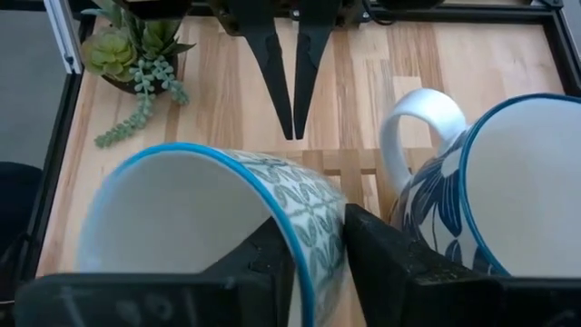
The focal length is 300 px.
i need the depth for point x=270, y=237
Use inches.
About 3.0 inches from the camera.
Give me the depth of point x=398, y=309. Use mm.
It's roughly 63 millimetres from the lens.
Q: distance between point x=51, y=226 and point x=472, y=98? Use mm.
My estimate is 601 millimetres.
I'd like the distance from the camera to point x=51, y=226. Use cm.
Roughly 36.4 centimetres from the viewpoint.
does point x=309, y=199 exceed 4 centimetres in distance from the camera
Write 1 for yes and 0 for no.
1
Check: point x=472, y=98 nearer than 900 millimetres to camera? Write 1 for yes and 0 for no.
1
